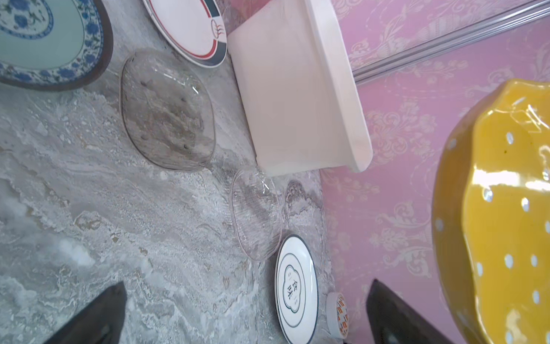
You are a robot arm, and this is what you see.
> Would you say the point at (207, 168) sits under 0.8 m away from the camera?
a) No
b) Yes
b) Yes
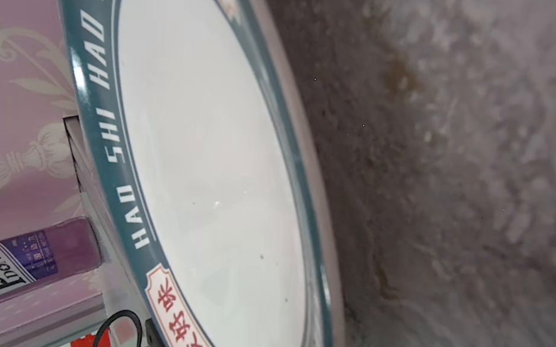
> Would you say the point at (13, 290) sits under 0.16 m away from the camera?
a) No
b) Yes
a) No
